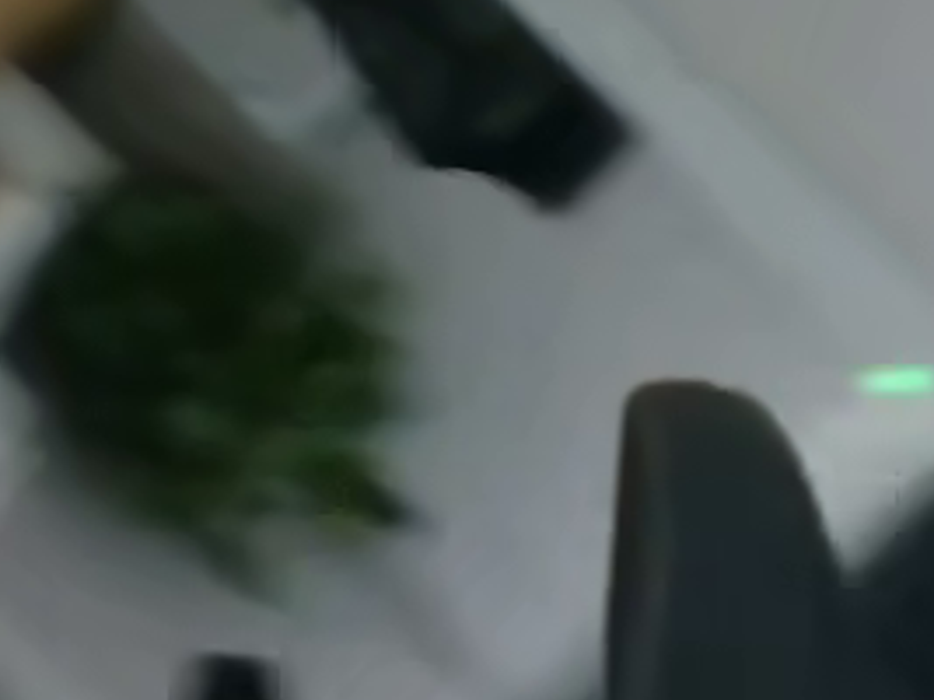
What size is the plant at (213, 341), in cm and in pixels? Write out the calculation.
Actual size ≈ 85.1 cm
Edge pixels: (116, 185), (334, 536)
Size in the image = sqrt((334 - 116)^2 + (536 - 185)^2) = 413 px
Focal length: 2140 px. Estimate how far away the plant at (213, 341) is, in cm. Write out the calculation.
Depth = focal length * actual size / size in the image = 2140 * 85.1 / 413 = 441.0 cm
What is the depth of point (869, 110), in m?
1.45
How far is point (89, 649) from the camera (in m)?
4.73
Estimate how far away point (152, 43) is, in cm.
439.9
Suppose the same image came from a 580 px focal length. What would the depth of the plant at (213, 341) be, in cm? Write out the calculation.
Depth = focal length * actual size / size in the image = 580 * 85.1 / 413 = 119.5 cm
